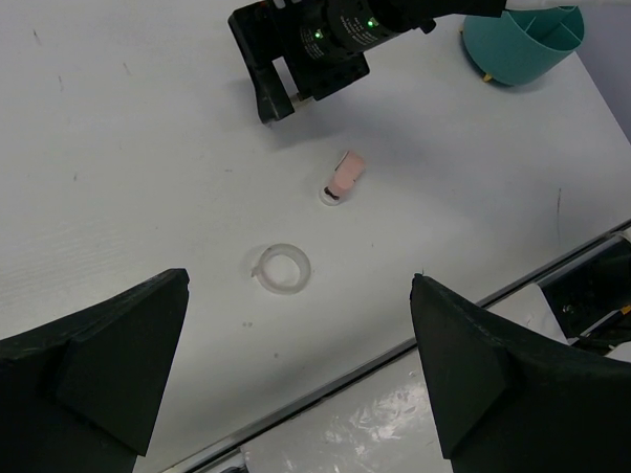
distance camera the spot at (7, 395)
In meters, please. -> ~0.064 meters
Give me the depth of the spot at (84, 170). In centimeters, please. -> ~38.3 centimeters
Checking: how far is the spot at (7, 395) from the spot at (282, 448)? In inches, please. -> ~13.6 inches
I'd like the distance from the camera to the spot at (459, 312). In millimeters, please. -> ~102 millimeters
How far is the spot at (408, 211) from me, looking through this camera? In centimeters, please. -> ~49.3 centimeters
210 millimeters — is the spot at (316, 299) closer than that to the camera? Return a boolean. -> false
